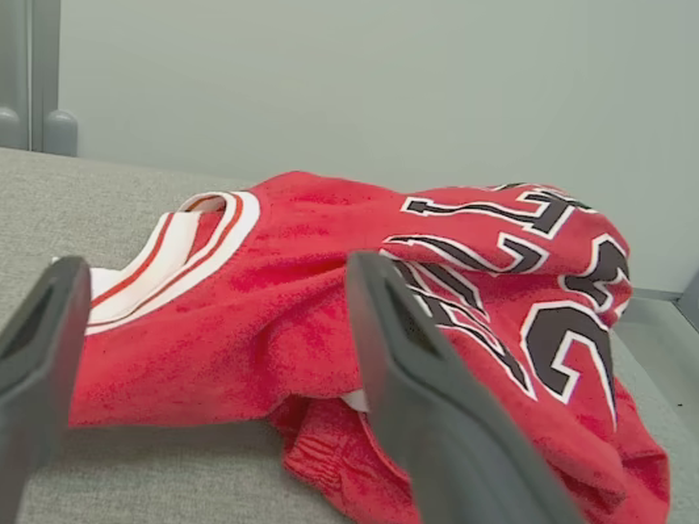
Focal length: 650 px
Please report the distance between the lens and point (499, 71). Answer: 0.664 meters
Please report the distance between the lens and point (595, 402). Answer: 0.264 meters
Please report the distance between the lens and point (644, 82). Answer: 0.701 meters
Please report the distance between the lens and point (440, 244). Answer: 0.256 meters
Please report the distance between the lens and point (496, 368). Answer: 0.230 meters
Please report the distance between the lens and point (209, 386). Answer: 0.216 meters
